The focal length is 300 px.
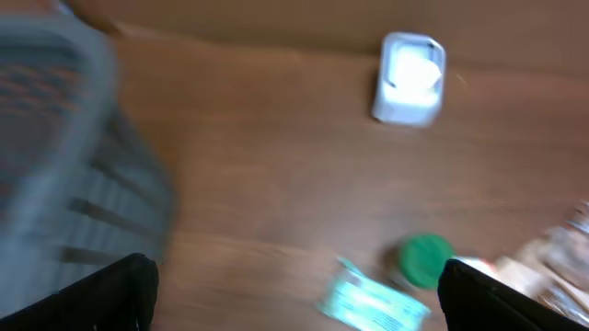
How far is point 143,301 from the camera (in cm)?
9.1

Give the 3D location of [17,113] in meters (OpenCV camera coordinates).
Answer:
(-0.319, -0.061, 0.341)

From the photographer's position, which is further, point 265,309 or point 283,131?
point 283,131

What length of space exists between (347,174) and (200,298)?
288 millimetres

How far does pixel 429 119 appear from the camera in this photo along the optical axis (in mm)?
498

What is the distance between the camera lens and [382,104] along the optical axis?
48.6 centimetres

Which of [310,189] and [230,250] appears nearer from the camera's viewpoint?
[230,250]

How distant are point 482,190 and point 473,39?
0.269 m

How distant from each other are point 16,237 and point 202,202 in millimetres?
305

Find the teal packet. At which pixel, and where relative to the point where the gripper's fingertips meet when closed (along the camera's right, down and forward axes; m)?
(374, 303), offset (0.111, 0.158, 0.320)

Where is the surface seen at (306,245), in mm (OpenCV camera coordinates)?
(16, 119, 447)

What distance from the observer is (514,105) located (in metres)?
0.537

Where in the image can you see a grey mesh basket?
(63,119)

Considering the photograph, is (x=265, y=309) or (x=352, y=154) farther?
(x=352, y=154)

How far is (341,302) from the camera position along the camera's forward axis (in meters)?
0.416

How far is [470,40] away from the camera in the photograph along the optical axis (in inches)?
20.79

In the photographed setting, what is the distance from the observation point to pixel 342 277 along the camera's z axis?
429mm

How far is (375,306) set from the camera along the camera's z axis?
1.358ft

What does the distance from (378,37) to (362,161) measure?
24.3 cm
